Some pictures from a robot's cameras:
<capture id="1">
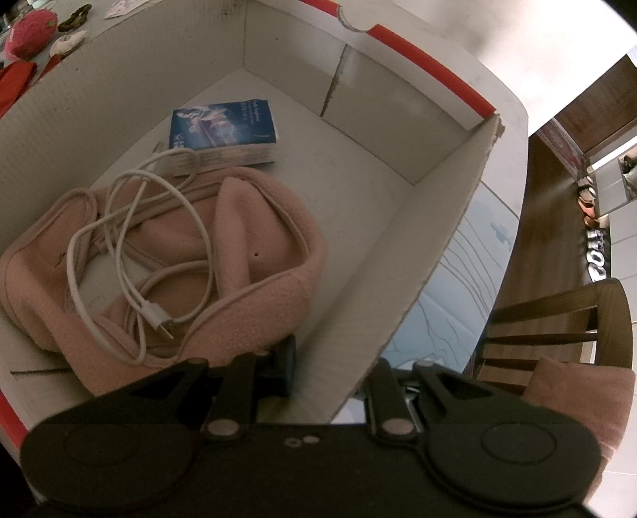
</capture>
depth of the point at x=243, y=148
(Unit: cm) around 18.0 cm
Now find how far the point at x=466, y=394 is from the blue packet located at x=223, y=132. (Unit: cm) around 19.7 cm
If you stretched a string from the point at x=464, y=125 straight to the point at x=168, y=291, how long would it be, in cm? around 21.7 cm
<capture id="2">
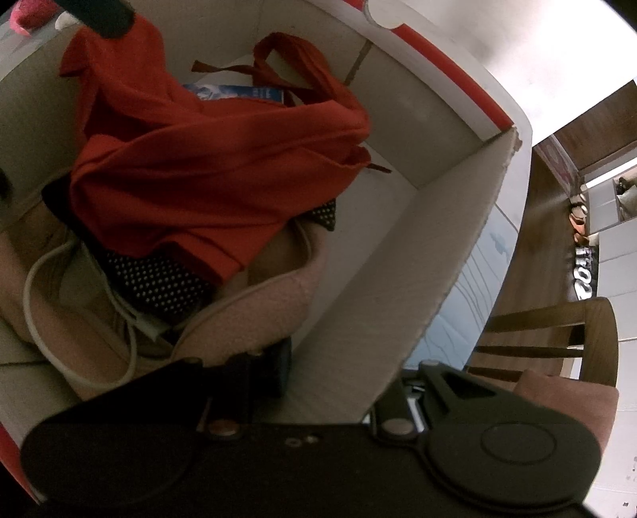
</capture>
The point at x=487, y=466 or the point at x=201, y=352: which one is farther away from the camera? the point at x=201, y=352
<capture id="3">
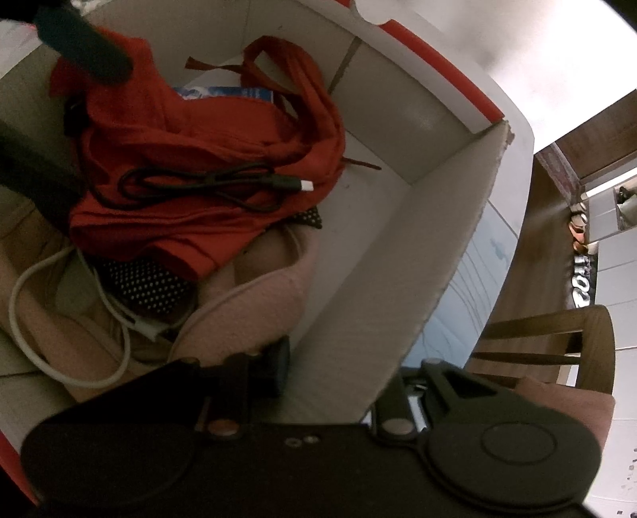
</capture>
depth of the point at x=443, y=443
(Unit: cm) around 4.7 cm
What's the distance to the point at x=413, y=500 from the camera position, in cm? around 3.4 cm
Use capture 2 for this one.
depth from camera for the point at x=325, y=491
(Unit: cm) around 4.2 cm
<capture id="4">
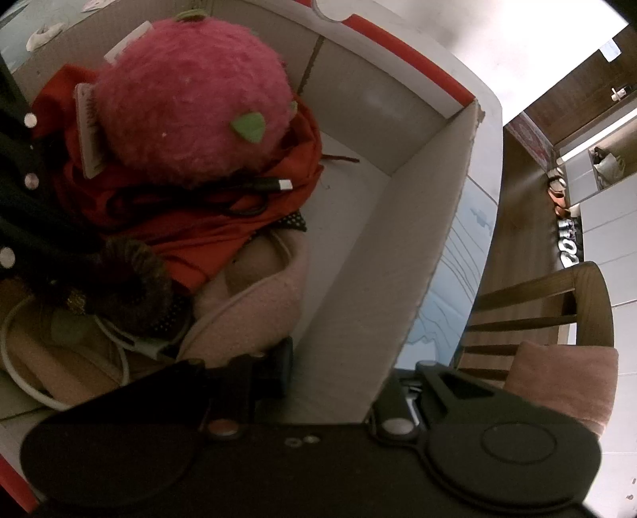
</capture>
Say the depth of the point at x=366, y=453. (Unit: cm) around 5.1 cm
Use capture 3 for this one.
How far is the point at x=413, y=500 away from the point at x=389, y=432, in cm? around 1.8 cm
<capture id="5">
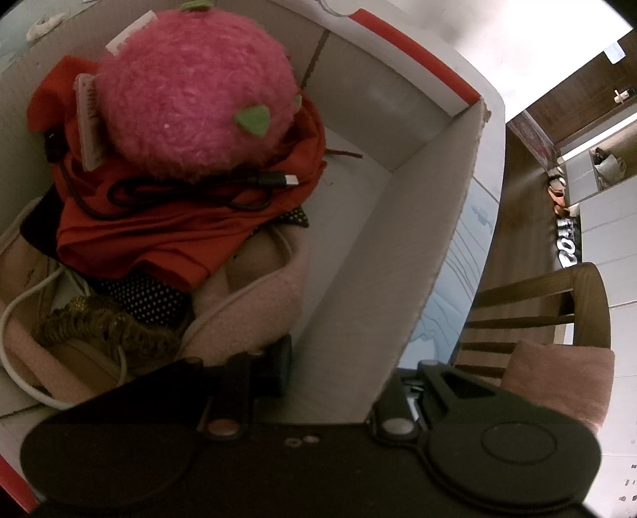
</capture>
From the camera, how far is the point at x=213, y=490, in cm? around 3.9 cm
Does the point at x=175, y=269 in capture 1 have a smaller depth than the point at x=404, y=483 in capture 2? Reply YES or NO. NO
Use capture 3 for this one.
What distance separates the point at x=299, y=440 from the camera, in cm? around 5.1 cm
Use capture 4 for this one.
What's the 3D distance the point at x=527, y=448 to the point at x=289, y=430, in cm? around 5.3 cm
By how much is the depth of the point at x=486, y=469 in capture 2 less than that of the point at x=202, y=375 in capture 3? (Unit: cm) 3.5 cm
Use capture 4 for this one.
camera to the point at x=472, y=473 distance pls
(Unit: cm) around 4.1 cm
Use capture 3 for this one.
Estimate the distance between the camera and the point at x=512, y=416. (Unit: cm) around 5.4 cm
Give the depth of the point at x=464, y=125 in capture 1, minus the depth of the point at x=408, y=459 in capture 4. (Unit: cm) 11.1 cm
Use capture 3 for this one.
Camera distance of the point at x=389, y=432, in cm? around 5.2 cm
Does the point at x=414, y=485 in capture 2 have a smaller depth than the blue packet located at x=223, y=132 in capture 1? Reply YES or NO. YES
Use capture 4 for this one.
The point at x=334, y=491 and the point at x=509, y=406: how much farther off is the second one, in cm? around 2.3 cm
